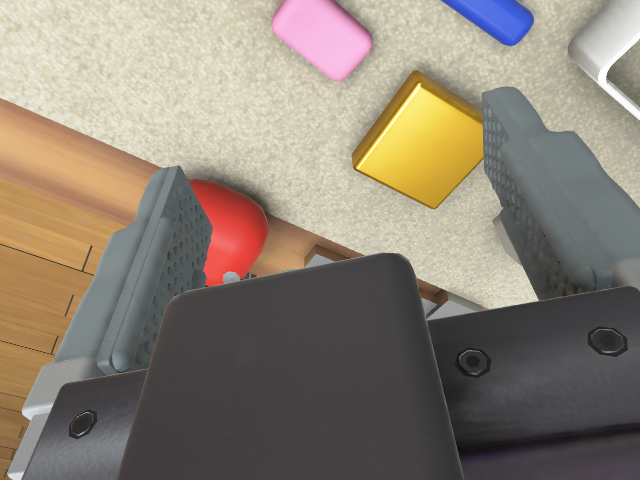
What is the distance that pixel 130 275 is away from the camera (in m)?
0.118

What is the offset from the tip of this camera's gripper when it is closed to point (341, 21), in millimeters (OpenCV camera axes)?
(5, -74, 59)

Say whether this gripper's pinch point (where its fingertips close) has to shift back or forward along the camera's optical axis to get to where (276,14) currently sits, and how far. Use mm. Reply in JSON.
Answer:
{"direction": "forward", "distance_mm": 60}

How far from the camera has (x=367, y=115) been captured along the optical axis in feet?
0.842

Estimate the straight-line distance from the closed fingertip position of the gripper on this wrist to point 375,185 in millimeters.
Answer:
135

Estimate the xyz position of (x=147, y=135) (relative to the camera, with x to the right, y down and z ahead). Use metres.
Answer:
(-0.095, -0.057, 0.262)

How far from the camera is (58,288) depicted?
5.209 feet

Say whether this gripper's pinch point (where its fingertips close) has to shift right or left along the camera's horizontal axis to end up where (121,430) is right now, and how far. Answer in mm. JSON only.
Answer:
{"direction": "left", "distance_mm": 35}

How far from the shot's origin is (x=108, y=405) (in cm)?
7.8

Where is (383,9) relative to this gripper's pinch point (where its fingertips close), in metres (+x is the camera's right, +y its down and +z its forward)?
(0.025, -0.082, 0.065)

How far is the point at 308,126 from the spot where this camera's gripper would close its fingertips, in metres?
0.111

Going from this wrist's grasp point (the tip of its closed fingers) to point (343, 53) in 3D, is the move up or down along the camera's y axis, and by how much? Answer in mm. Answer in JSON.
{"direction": "up", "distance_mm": 63}

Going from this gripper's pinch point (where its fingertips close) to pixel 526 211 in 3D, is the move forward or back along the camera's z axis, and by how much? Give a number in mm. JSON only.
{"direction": "back", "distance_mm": 37}

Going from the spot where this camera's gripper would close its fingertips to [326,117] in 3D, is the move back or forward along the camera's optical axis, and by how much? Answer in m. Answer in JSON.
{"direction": "forward", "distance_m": 0.101}

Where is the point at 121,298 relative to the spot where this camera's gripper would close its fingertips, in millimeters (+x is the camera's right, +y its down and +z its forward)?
(-51, 38, -44)

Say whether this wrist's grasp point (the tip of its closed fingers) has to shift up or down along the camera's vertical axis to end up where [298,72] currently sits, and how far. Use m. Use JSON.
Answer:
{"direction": "up", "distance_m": 0.060}

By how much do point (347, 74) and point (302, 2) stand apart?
0.129ft

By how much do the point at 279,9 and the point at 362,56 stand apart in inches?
1.71

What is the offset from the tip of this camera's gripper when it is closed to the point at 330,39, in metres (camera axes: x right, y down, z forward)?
(0.000, -0.068, 0.064)

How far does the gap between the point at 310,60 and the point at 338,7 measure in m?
0.026
